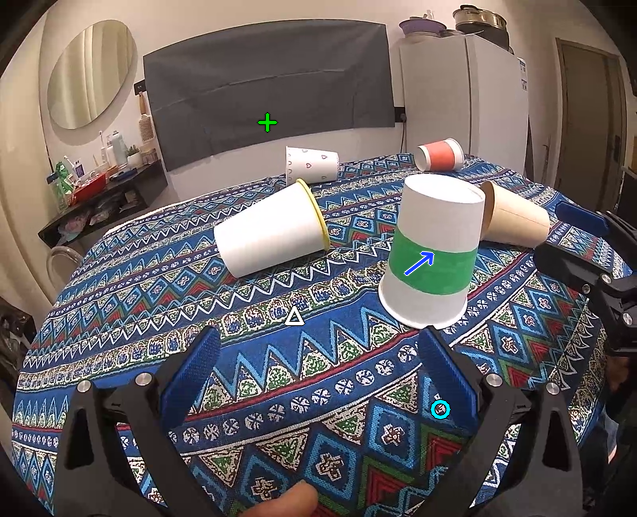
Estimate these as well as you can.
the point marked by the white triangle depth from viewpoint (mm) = 180
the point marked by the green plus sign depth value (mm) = 933
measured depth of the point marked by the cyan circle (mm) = 107
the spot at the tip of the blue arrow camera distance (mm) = 129
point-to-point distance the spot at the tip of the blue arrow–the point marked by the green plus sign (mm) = 1036
